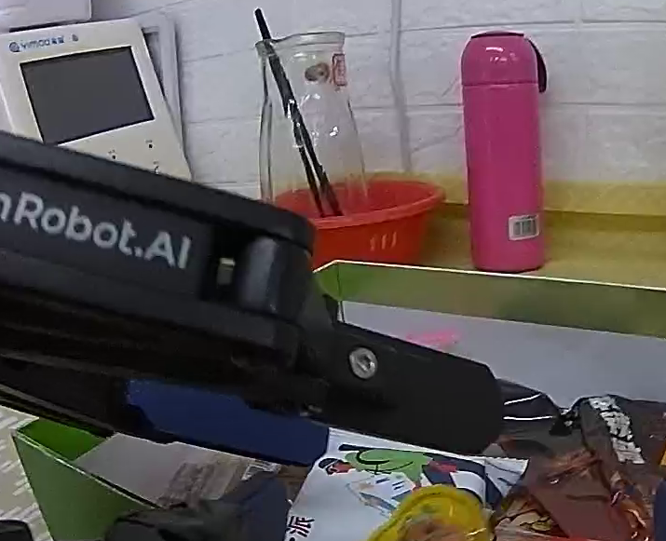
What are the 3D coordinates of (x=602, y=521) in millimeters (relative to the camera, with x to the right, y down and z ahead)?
(82, 79, 196)

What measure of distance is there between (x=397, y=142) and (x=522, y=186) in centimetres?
17.5

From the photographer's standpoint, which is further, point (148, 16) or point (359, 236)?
point (148, 16)

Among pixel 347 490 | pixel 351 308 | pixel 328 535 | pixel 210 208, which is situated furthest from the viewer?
pixel 351 308

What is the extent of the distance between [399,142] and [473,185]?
0.141 meters

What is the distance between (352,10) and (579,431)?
533 mm

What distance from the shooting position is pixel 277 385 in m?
0.099

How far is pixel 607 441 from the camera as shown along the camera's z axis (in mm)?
236

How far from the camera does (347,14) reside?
67.0cm

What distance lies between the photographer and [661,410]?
0.264m

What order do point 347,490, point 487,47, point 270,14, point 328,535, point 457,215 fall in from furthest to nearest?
point 270,14
point 457,215
point 487,47
point 347,490
point 328,535

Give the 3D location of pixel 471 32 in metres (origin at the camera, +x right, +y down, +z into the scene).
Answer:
(0.121, -0.222, 0.610)

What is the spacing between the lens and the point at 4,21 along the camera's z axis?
0.657 meters

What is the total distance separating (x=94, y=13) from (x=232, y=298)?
90.4 cm

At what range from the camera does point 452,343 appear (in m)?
0.348

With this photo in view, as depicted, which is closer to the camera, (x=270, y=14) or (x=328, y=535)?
(x=328, y=535)

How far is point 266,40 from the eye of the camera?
54.9 centimetres

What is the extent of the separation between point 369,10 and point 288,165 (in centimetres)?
18.8

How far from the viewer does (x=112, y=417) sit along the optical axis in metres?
0.179

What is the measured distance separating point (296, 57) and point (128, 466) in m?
0.385

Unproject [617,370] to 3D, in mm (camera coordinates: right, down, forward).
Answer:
(129, 45, 297)

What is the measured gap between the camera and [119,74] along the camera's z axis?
29.34 inches

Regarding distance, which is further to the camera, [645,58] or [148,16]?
[148,16]
